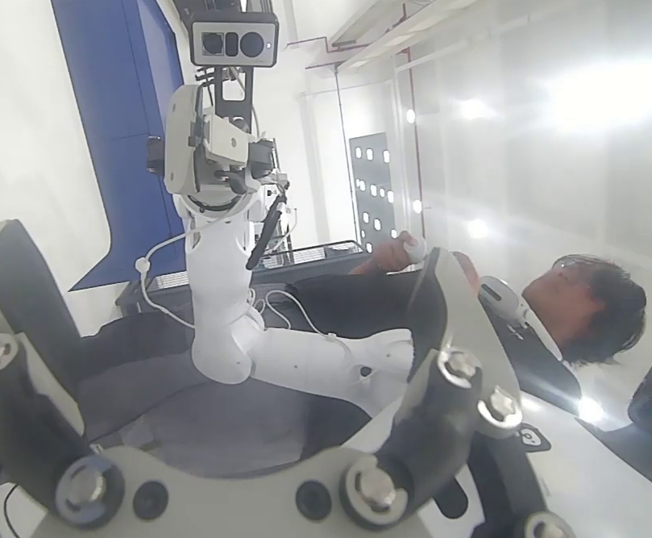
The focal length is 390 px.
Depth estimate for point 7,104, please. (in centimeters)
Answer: 40.1 cm
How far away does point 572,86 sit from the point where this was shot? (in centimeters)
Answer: 454.3 cm
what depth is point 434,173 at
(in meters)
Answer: 6.592 m
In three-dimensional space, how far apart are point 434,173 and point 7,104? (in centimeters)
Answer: 668.8 cm
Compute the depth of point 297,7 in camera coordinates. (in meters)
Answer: 5.995 m
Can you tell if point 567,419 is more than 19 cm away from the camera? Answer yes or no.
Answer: yes
